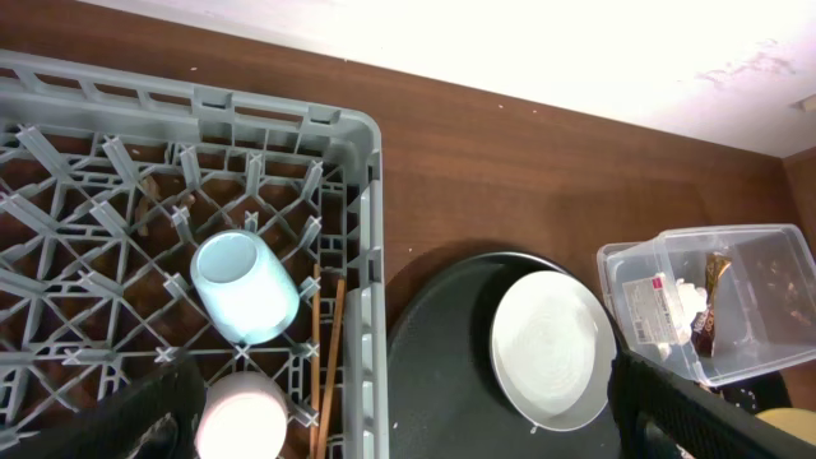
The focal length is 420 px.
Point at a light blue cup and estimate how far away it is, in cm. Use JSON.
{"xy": [245, 286], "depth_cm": 30.4}
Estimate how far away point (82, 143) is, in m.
0.39
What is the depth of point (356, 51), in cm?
53.1
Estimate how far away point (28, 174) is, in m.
0.36
